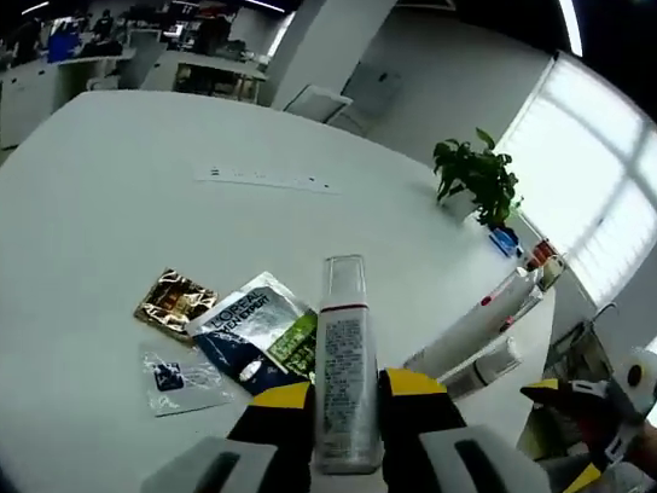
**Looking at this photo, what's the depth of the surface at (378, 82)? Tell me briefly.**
2.823 metres from the camera.

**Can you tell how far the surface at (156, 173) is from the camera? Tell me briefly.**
Depth: 0.317 metres.

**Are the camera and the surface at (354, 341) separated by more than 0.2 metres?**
No

